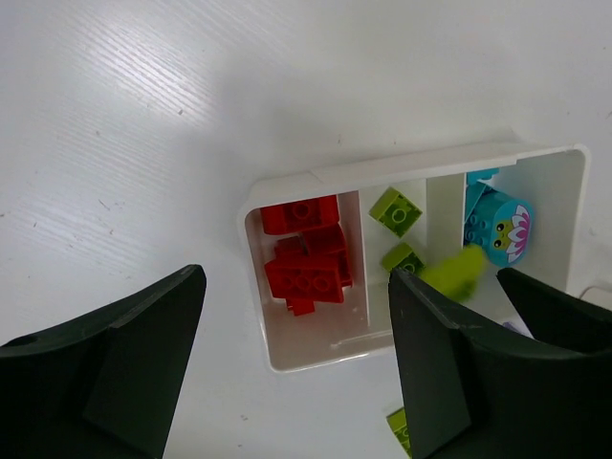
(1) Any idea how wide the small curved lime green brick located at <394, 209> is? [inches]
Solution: 1.5
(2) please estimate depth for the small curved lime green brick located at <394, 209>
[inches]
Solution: 13.1
